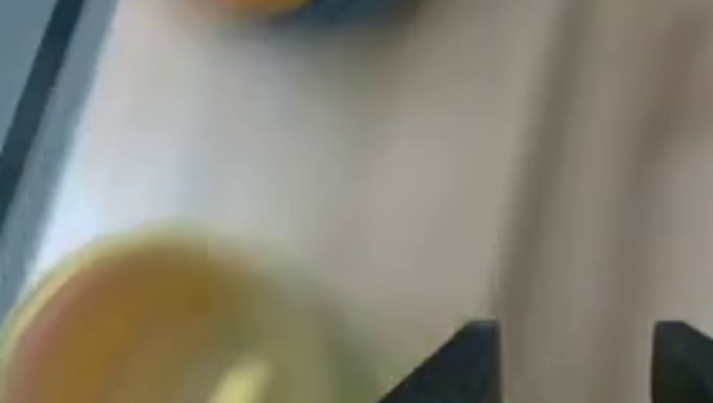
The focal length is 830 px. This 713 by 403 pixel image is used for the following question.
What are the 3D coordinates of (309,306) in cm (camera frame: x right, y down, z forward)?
(-1.5, 3.6, 29.4)

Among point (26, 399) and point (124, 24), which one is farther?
point (124, 24)

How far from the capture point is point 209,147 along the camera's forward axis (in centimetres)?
33.0

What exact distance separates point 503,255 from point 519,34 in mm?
77

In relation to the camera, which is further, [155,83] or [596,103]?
[155,83]

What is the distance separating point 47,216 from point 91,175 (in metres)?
0.03

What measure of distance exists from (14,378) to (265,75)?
0.13 metres

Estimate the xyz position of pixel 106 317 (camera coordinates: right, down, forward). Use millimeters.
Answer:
(-80, 38, 290)

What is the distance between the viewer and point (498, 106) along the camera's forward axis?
280 mm

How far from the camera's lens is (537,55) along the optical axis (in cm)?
27.8

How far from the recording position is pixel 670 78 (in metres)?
0.30

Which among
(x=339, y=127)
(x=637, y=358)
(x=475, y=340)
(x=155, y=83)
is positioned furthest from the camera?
(x=155, y=83)

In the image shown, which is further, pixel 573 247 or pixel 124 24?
pixel 124 24

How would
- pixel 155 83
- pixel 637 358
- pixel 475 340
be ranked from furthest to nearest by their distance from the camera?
pixel 155 83
pixel 637 358
pixel 475 340

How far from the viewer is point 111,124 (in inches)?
13.98

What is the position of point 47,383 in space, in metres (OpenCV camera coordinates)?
(-0.098, 0.059, 0.289)

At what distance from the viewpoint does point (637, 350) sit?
0.28 m

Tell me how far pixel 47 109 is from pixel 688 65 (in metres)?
1.60

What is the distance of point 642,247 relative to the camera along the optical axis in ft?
0.95

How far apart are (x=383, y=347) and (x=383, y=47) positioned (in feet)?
0.35

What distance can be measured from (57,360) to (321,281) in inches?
3.45

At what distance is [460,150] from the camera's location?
28.3 cm

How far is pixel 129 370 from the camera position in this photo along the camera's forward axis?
0.30 meters
